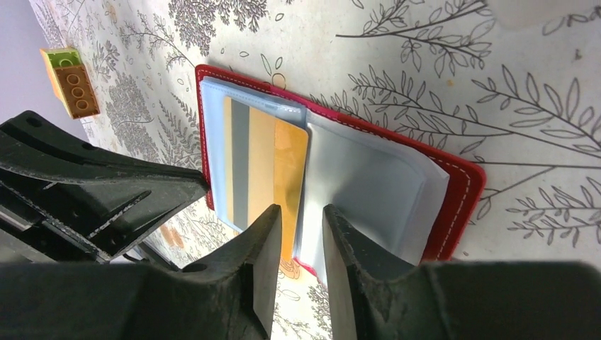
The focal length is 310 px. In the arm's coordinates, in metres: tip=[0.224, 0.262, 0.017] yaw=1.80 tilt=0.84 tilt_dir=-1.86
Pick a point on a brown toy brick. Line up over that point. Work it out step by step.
Brown toy brick: pixel (71, 76)
Where the gripper would land: (311, 205)
Gap right in the image ≈ -0.389 m
Gap up in the image ≈ 0.017 m
Image right, in the arm's axes = (cos(yaw), sin(yaw)) = (cos(1.80), sin(1.80)) = (-0.227, 0.974)
Image up, in the arm's axes = (-sin(yaw), cos(yaw)) = (-0.974, -0.227)
Move = gap right × image right + gap up × image up = -0.389 × (-0.227, 0.974) + 0.017 × (-0.974, -0.227) = (0.072, -0.383) m
Target = tip + move = (0.224, 0.262) + (0.072, -0.383) = (0.296, -0.121) m
Length of the move = √(0.072² + (-0.383)²) = 0.390 m
Lined up to begin with (within 0.02 m)? 0.390 ≥ 0.02, so no
